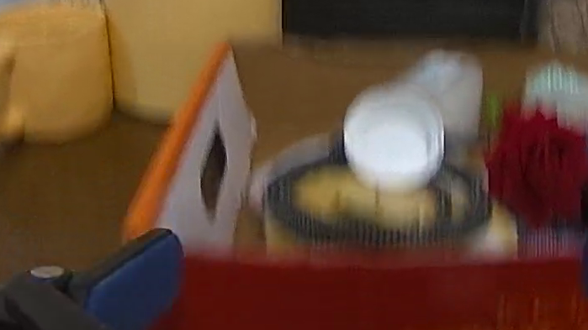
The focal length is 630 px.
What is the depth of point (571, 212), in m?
0.28
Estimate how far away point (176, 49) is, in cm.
42.3
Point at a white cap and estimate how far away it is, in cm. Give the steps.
Position in the image: (394, 126)
Endpoints: (343, 138), (443, 138)
Size in pixels = 443 - 343 = 100 px
True size ≈ 4.2 cm
Distance from the camera = focal length × true size / size in pixels = 630 × 4.2 / 100 = 26.5 cm
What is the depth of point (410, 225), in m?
0.21
